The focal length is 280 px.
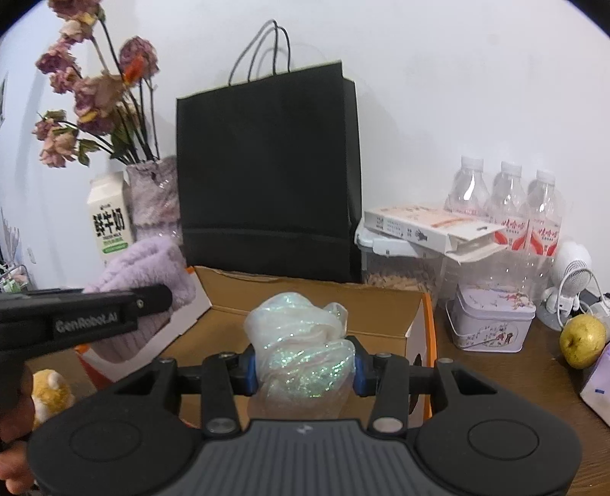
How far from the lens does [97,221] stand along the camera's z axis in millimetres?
378

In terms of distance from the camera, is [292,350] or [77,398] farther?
[77,398]

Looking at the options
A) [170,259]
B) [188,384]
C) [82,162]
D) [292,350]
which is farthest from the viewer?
[82,162]

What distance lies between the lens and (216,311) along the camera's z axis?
411 millimetres

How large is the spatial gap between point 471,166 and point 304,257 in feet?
0.833

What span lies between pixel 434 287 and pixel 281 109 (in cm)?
27.4

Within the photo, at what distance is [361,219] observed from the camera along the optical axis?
1.136ft

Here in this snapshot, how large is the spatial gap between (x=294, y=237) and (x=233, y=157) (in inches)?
5.09

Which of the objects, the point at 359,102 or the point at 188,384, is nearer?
the point at 188,384

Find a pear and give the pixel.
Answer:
(581, 341)

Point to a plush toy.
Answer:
(50,393)

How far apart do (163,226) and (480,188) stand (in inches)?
18.52

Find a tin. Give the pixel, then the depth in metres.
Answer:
(492, 324), 0.277 metres

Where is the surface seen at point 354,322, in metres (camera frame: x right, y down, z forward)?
(0.061, 0.059, 0.348)

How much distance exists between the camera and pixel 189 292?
206mm

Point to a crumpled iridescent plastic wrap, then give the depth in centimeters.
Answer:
(300, 355), 10.6 centimeters

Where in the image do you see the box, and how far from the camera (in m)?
(305,285), 0.349 m

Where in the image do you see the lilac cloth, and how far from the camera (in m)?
(140, 275), 0.163 m

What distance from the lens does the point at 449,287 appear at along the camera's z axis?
0.349 meters

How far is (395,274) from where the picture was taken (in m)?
0.328

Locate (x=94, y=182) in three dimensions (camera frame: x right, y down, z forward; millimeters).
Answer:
(-374, -165, 378)

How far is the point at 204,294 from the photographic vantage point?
0.411 metres

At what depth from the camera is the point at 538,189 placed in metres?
0.289
